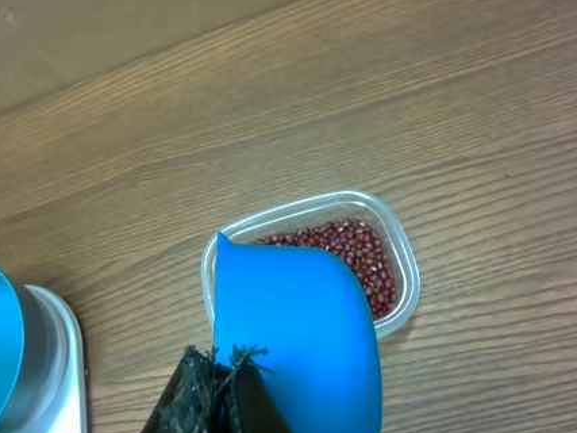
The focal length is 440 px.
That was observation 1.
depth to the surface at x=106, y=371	40.5 cm.
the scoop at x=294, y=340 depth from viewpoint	8.8 cm.
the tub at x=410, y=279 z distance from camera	33.1 cm.
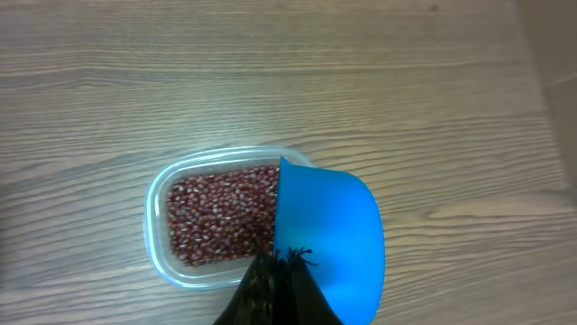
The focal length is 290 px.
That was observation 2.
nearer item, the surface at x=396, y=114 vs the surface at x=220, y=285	The surface at x=220, y=285.
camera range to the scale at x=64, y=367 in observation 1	38.2 cm.
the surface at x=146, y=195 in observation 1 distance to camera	46.4 cm.
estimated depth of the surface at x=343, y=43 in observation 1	49.4 cm.
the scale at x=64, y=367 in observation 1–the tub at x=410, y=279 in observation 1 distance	31.3 cm.
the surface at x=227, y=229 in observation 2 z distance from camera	29.6 cm.
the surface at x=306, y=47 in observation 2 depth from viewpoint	38.7 cm.
